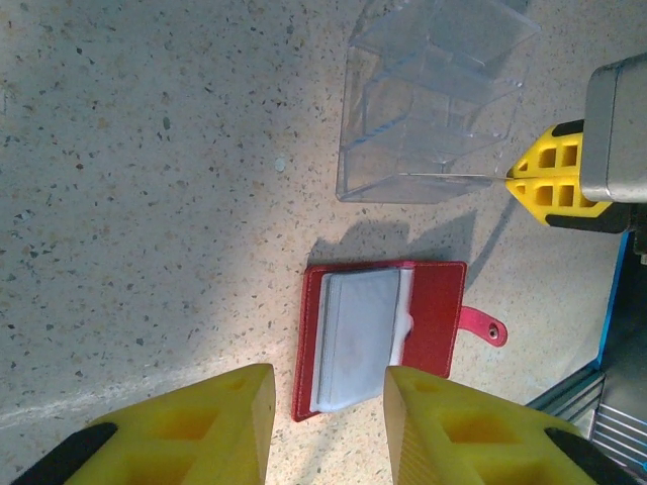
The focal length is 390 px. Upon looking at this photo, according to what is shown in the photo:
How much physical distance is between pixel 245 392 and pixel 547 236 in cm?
47.0

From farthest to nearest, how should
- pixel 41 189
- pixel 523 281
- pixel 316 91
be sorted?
1. pixel 523 281
2. pixel 316 91
3. pixel 41 189

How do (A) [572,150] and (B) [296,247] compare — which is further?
(B) [296,247]

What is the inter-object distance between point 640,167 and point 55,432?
243 millimetres

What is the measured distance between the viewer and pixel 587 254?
21.54 inches

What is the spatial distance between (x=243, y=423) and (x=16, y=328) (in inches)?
5.78

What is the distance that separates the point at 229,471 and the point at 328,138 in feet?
0.672

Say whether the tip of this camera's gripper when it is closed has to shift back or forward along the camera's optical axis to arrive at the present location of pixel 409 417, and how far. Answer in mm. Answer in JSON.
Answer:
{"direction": "back", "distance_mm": 25}

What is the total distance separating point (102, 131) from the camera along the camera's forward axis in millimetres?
165

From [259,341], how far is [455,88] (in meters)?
0.235

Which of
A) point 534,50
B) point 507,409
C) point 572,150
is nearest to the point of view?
point 507,409

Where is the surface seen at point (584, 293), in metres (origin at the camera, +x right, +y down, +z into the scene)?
(0.383, 0.076, 0.571)

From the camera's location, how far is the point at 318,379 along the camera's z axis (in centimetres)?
25.7

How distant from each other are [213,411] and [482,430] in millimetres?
49

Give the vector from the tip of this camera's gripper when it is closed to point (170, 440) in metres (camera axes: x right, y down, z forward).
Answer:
(-0.025, -0.003, -0.032)

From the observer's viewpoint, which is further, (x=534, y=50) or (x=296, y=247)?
(x=534, y=50)

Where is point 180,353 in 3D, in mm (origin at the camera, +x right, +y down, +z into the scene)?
(-75, 58, 205)

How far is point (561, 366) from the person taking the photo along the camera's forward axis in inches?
22.35

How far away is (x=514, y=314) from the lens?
0.439 meters

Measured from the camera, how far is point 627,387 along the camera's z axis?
68.7cm

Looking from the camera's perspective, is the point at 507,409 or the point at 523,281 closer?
the point at 507,409

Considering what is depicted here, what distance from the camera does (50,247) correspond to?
0.529 feet

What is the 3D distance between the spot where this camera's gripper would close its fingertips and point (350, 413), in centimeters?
22.7

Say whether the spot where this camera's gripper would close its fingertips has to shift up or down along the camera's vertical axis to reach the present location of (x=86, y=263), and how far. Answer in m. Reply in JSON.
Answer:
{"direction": "up", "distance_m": 0.025}

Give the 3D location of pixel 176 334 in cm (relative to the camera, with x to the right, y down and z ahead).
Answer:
(-7.6, 4.8, 20.2)

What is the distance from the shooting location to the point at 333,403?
263 mm

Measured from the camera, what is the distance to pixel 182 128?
0.607ft
